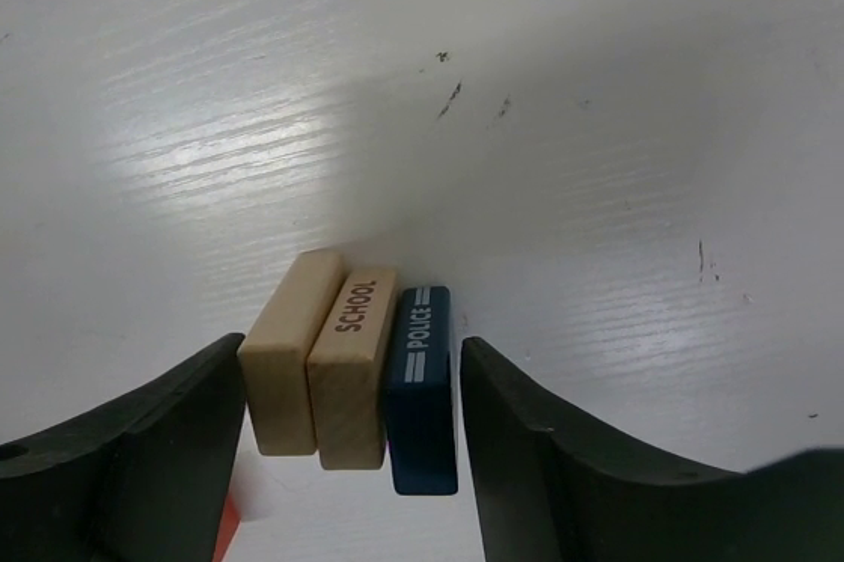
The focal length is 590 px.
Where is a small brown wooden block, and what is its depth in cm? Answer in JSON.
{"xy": [347, 360], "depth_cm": 12.7}
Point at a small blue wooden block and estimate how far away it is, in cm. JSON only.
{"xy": [416, 392], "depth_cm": 12.7}
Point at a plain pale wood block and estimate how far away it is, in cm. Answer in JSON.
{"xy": [273, 354], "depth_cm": 12.9}
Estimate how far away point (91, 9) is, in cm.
16.5
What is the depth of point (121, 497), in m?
0.076
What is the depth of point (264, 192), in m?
0.177
